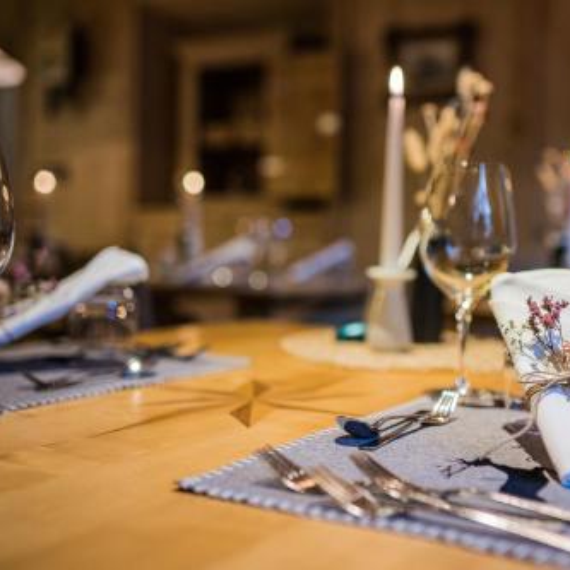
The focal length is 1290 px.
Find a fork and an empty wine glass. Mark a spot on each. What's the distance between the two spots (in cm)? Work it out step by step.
Fork: at (505, 522), depth: about 75.2 cm
Empty wine glass: at (468, 238), depth: about 115.7 cm
Gap in the image plane: about 18.1 cm
Depth gap = 115.7 - 75.2 = 40.5 cm
Total distance = sqrt(gap in the image plane^2 + depth gap^2) = sqrt(18.1^2 + 40.5^2) = 44.4 cm
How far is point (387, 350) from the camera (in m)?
1.48
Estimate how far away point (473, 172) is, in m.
1.14
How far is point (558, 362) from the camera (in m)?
0.95
